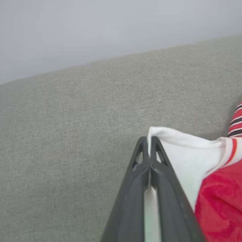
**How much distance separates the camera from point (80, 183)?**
22.1 cm

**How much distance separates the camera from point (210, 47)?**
32.7 cm

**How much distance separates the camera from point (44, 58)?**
46.3 cm

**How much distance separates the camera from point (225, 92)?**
24.9 cm

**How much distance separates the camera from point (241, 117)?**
20.6 cm

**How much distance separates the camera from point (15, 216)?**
21.6 cm

